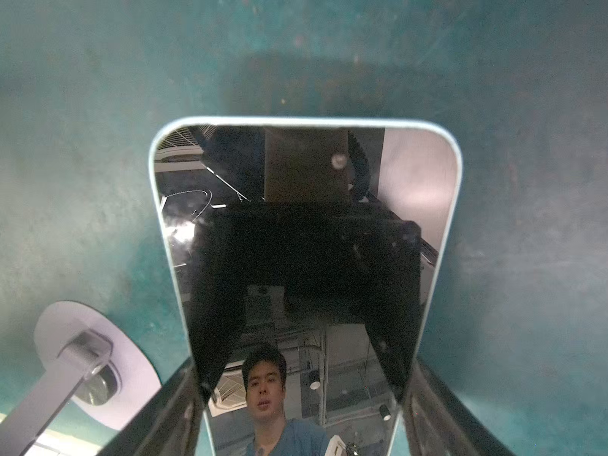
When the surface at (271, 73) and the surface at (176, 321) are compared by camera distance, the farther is the surface at (176, 321).
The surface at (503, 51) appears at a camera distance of 6.1 cm.
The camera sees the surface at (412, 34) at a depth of 6.4 cm.
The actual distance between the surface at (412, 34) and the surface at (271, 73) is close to 3.9 cm.
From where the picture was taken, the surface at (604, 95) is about 6.0 cm away.
